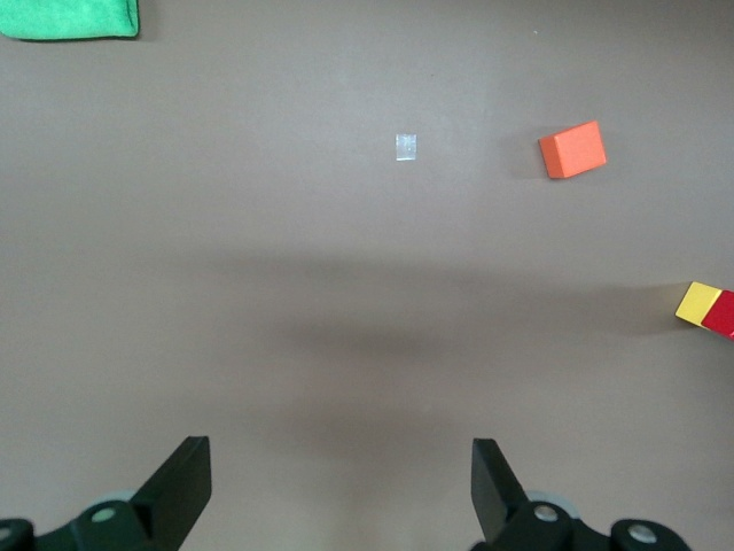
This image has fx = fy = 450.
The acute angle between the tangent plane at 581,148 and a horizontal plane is 2°.
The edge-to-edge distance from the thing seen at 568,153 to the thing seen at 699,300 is 213 millimetres.
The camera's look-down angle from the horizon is 78°.
